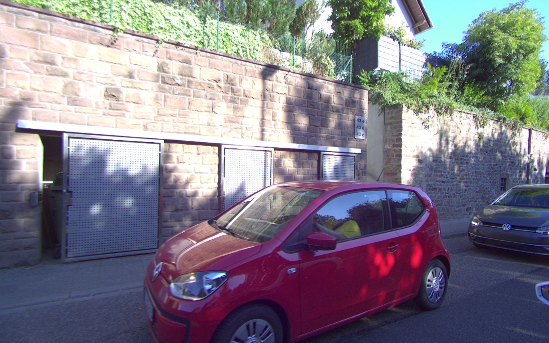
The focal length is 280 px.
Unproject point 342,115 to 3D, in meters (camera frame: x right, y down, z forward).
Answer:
(1.79, -1.51, 7.61)

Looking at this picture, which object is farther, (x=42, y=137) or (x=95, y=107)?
(x=42, y=137)

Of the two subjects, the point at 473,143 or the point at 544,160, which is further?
the point at 544,160

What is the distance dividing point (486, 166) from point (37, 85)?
1412cm

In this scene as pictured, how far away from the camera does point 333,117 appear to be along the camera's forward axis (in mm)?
7486

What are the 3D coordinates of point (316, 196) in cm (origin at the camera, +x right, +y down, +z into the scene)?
(36, 20, 256)

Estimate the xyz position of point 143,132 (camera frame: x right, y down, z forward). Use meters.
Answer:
(-2.38, -0.71, 5.03)

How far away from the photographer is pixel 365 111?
9.93 metres

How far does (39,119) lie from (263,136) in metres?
3.96

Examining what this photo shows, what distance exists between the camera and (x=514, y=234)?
5.35m

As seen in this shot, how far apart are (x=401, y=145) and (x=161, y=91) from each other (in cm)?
711

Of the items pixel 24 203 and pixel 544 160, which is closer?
pixel 24 203

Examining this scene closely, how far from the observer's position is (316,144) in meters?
7.05

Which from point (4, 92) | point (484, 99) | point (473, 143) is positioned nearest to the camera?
point (4, 92)

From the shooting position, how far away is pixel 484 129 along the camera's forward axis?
11.2m

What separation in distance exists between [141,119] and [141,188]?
3.97ft

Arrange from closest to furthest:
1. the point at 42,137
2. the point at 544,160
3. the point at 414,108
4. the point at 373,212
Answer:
1. the point at 373,212
2. the point at 42,137
3. the point at 414,108
4. the point at 544,160

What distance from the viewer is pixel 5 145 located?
4.23m

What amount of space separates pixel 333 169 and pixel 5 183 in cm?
638

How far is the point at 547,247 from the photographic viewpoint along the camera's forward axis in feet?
16.4

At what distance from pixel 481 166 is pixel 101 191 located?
42.1ft

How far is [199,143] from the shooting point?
572 centimetres

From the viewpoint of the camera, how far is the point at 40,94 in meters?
4.44
